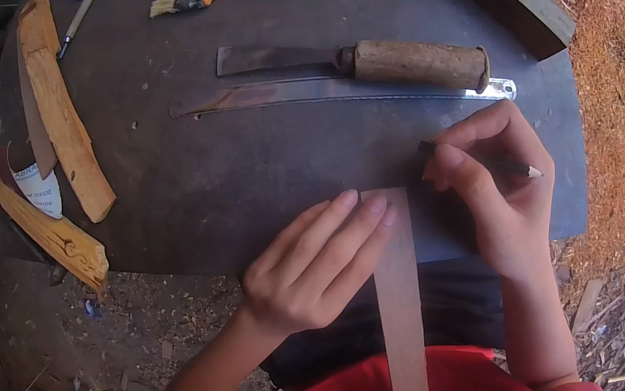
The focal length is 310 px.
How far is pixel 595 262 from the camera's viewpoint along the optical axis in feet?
2.958

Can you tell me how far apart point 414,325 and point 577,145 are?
240 mm

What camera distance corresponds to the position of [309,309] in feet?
0.656

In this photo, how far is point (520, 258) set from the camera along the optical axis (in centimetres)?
16.7

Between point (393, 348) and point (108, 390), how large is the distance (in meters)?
1.833

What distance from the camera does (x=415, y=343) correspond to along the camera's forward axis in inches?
8.89

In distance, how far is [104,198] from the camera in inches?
8.90

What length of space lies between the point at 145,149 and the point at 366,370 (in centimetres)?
33.6

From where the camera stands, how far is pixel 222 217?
0.239 metres

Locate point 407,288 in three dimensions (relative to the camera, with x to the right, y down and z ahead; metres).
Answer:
(0.073, 0.074, 0.224)

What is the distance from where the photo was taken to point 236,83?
0.234 metres

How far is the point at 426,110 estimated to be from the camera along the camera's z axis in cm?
22.7

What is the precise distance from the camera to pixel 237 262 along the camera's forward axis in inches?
9.55

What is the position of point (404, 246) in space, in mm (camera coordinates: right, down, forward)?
(69, 39, 224)

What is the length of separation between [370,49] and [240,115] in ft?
0.366

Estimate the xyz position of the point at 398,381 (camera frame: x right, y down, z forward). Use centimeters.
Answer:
(7.0, 16.6, 22.9)

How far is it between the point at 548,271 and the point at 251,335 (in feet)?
0.840
